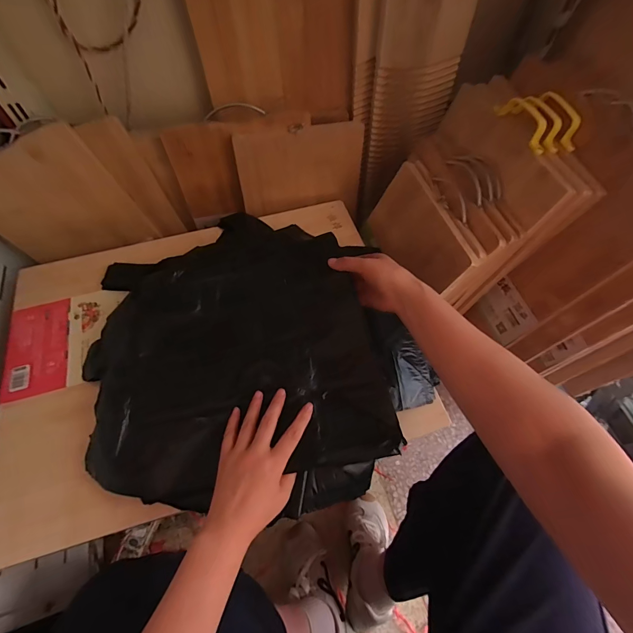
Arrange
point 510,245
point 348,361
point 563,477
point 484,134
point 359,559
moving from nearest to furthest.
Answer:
point 563,477
point 348,361
point 510,245
point 484,134
point 359,559

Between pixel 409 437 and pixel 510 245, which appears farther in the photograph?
pixel 409 437

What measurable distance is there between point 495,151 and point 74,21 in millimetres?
689

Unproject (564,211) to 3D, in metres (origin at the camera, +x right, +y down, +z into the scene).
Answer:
(0.352, -0.148, 0.498)

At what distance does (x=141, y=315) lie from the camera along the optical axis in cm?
52.3

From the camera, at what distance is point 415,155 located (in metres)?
0.65

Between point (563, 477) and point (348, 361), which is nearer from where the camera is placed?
point (563, 477)

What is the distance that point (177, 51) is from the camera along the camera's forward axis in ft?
1.99

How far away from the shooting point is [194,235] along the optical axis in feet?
2.29

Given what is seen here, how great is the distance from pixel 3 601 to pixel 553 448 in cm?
76.9

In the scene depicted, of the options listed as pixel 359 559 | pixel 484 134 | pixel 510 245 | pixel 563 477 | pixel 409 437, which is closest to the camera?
pixel 563 477

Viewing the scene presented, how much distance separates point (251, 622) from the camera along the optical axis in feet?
1.49

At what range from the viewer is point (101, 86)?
0.60 m

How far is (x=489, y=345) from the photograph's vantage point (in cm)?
36.2

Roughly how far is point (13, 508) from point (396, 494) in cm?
72.0

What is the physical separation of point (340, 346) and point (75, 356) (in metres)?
0.44

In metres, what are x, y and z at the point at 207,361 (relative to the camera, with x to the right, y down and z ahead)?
(-0.156, 0.065, 0.485)

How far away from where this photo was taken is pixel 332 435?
1.402 feet

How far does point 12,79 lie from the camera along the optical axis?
0.54 metres

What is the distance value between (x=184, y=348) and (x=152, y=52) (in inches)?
20.43

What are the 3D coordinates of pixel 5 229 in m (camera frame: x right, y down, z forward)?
(-0.596, -0.166, 0.649)

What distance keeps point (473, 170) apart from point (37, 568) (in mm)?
1004

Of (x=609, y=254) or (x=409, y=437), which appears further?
(x=409, y=437)
